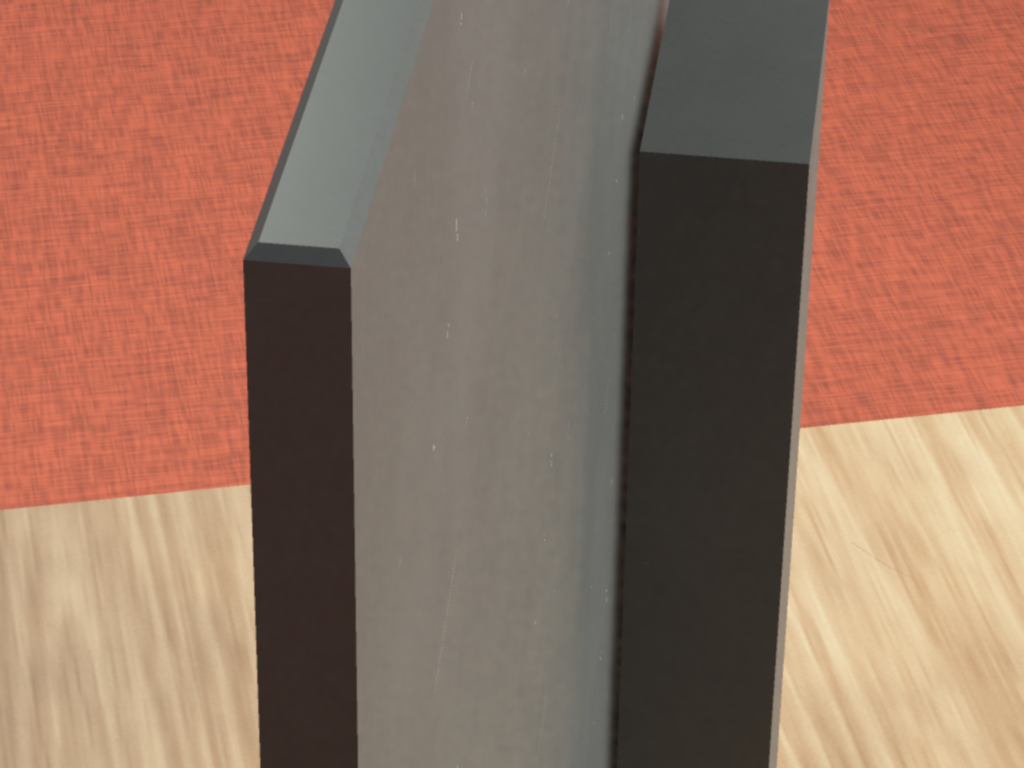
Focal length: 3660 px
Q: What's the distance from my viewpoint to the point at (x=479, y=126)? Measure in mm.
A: 341
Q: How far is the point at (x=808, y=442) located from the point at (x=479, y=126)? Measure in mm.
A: 631
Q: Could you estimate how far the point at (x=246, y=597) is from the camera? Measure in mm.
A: 907
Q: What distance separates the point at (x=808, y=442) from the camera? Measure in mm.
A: 966
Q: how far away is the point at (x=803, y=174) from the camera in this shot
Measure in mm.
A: 537
